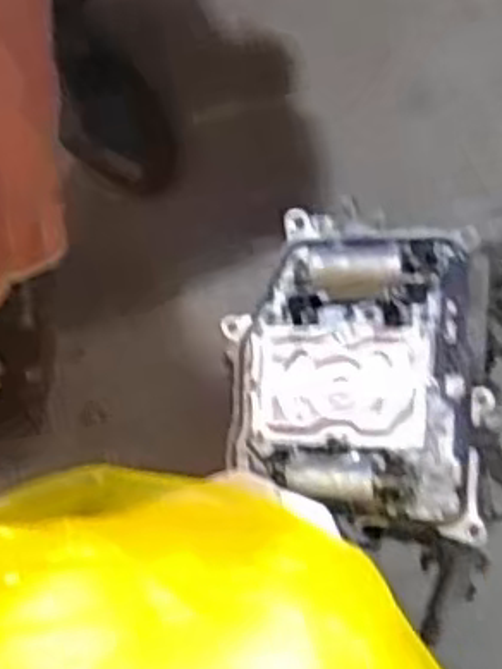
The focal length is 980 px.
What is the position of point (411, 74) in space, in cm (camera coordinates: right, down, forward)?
(16.2, -25.9, 104.6)

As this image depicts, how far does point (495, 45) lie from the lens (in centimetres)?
103.8

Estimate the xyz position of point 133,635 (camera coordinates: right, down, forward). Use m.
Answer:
(-0.089, 0.227, 0.716)

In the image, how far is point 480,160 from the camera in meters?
0.995

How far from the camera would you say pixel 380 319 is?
0.748 m

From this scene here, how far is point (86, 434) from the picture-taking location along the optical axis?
895 mm

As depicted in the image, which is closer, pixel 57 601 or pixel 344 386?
pixel 57 601

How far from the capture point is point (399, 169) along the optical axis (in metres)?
1.008

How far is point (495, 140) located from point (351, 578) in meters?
0.540

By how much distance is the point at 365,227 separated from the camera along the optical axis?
806 mm

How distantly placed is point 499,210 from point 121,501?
372 mm

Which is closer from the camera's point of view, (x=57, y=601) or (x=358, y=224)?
(x=57, y=601)

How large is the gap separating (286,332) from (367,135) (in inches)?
13.12

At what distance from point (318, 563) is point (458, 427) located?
0.575 feet

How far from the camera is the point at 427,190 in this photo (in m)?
0.995

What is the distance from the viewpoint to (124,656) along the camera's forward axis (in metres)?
0.719

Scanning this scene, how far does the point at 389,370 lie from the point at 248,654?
9.41 inches

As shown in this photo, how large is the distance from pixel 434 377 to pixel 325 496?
121 millimetres

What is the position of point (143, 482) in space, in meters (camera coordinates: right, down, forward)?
(-0.072, 0.099, 0.646)

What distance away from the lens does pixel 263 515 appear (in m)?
0.638
